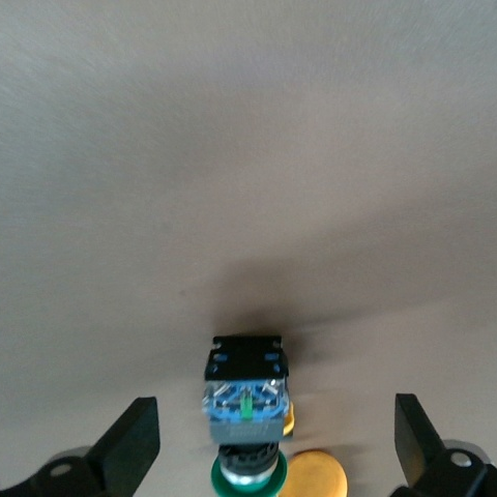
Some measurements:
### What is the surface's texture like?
Smooth with a faint brushed look

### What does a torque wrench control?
How tightly a fastener is turned

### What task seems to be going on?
Possibly picking up a switch part

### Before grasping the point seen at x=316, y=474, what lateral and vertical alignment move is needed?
0.02m right, then 0.06m down

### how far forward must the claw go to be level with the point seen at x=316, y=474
approximately 0.05m

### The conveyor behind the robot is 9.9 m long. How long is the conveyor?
The conveyor is 9.9 m long.

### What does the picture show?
Two black gripper fingers sit on either side of a push-button switch with a green rim and a round yellow disc, on a plain metallic-looking surface.

